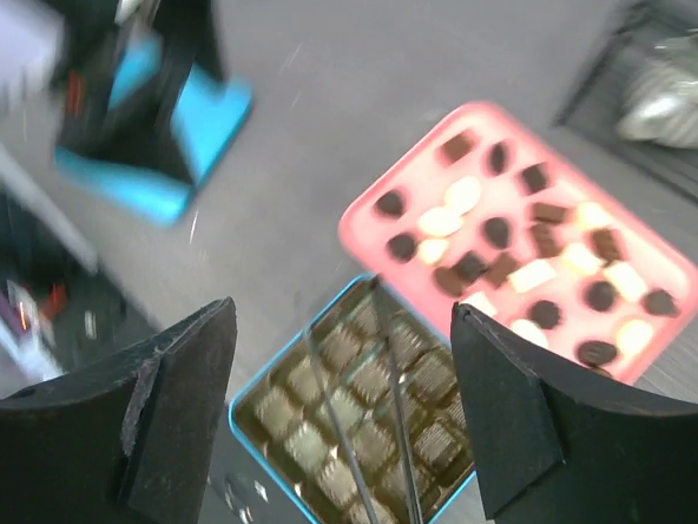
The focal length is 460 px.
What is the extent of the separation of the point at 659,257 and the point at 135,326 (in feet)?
1.76

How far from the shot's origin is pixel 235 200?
1.692ft

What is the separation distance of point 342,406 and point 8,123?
549mm

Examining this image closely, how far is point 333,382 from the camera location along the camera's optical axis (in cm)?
43.9

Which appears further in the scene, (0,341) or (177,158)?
(0,341)

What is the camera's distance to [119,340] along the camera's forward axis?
0.48 metres

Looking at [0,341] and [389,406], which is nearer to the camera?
[389,406]

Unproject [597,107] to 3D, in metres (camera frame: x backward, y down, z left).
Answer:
(-0.499, -0.168, -0.271)

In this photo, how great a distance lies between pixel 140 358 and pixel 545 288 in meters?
0.43

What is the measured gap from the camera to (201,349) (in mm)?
113

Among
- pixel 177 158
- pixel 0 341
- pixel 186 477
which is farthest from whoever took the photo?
pixel 0 341

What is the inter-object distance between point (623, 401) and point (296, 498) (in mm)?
350

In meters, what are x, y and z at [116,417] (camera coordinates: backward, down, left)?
(-0.073, 0.025, 0.037)

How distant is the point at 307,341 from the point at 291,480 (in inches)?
4.57

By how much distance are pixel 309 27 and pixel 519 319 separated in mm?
428

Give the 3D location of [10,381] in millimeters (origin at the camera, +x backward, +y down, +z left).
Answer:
(-482, 126, 357)

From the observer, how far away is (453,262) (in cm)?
46.5

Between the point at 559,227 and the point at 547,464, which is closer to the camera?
the point at 547,464

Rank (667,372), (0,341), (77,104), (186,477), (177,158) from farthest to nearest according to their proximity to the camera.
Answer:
(0,341) > (667,372) > (177,158) > (77,104) > (186,477)

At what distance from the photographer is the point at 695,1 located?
1.715 ft

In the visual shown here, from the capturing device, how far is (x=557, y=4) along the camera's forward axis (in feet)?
1.79

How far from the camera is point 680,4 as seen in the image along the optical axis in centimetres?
52.4

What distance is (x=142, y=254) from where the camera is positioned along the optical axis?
1.670ft
